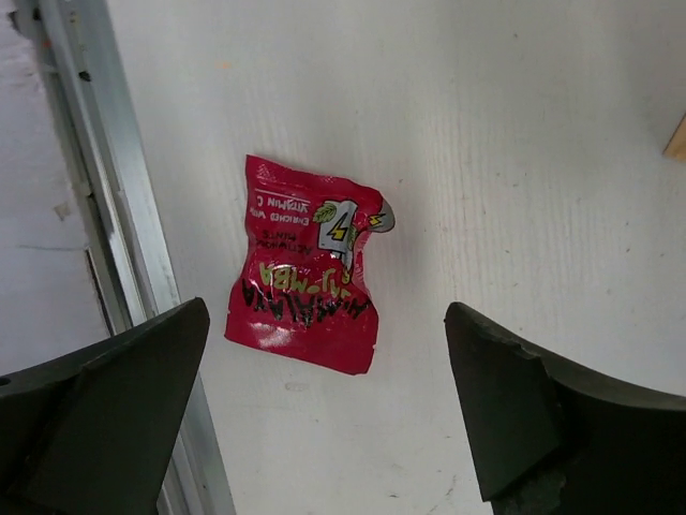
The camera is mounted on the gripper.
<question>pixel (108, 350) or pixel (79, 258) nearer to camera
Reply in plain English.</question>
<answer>Pixel (108, 350) is nearer the lens.</answer>
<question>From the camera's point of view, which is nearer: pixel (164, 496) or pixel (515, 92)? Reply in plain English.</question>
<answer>Pixel (515, 92) is the nearer one.</answer>
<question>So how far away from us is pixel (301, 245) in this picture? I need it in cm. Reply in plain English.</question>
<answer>Its depth is about 21.8 centimeters.</answer>
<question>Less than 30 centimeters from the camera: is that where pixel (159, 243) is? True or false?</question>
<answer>True</answer>
